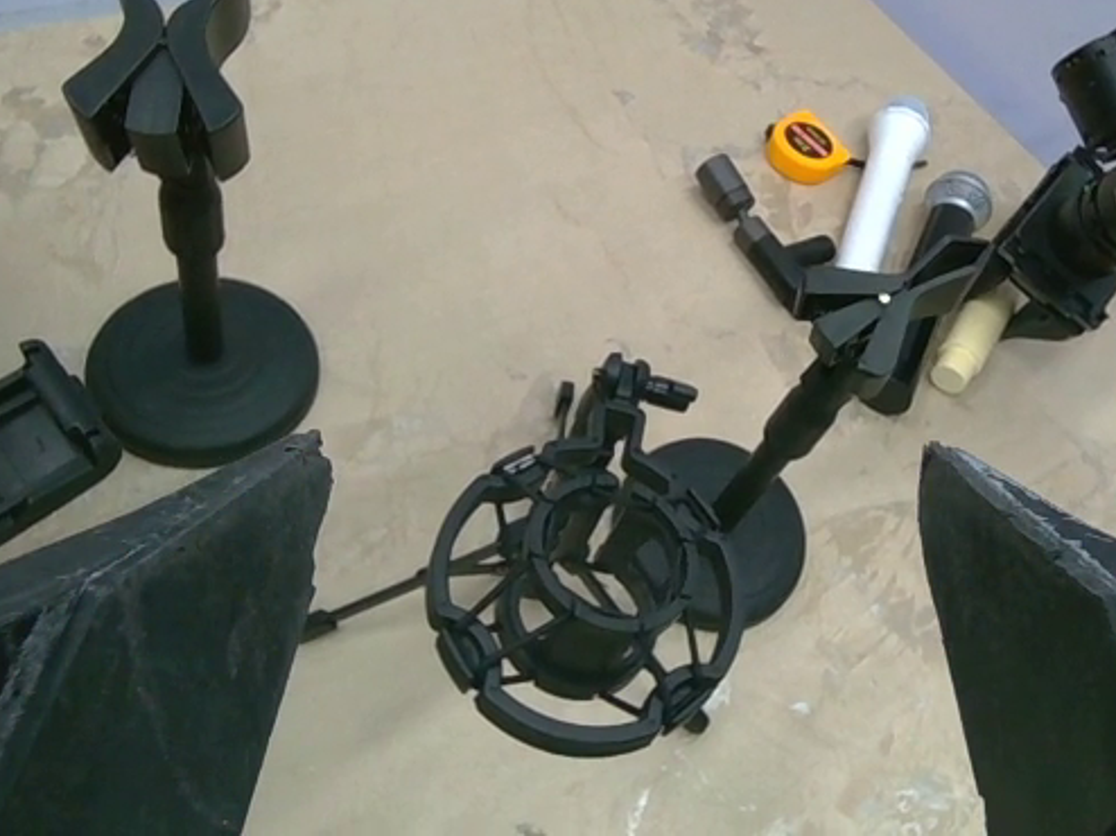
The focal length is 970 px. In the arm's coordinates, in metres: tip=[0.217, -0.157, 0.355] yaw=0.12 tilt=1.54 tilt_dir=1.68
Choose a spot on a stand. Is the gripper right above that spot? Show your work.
Stand: at (206, 367)
Going straight down, the gripper lands at: (488, 730)
Error right in the picture ≈ -0.140 m
Error up in the picture ≈ 0.213 m
Picture right, in the arm's axes = (cos(yaw), sin(yaw)) = (cos(0.12), sin(0.12)) = (0.993, 0.120)
Picture up, in the arm's axes = (-sin(yaw), cos(yaw)) = (-0.120, 0.993)
Move = error right × picture right + error up × picture up = -0.140 × (0.993, 0.120) + 0.213 × (-0.120, 0.993) = (-0.165, 0.195) m
Target = tip + move = (0.217, -0.157) + (-0.165, 0.195) = (0.052, 0.038) m
Length of the move = √((-0.165)² + 0.195²) = 0.255 m
Lined up (within 0.02 m)? 0.255 ≥ 0.02, so no
